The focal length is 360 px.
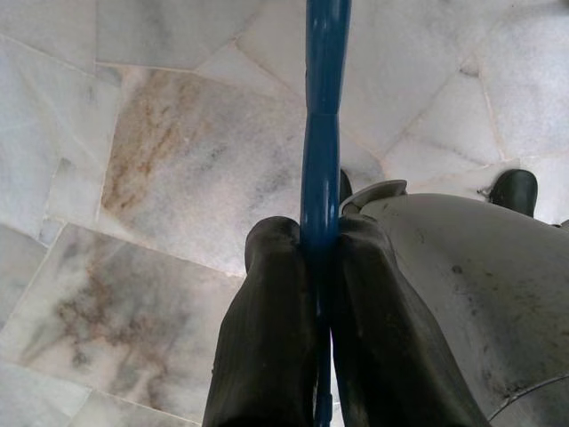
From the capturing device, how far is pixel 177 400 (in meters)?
0.704

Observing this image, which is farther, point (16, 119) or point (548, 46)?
point (16, 119)

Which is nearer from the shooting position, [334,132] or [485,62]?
[334,132]

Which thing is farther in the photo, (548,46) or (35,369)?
(35,369)

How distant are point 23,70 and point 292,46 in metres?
0.465

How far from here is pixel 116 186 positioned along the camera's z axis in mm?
643

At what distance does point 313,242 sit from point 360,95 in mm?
529

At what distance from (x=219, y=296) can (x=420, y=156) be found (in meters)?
0.431

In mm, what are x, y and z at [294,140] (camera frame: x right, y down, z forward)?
(14, -125, 598)

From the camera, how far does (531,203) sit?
22.99 inches

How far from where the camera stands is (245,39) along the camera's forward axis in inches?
22.02

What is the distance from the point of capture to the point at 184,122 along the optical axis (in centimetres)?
60.6

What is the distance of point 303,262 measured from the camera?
0.245ft

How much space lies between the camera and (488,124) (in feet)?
1.861

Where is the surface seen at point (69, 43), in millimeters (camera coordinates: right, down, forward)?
(-363, -290, 591)

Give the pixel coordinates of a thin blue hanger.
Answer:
(322, 107)

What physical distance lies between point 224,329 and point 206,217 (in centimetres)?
58.3

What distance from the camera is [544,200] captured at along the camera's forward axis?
1.921 ft
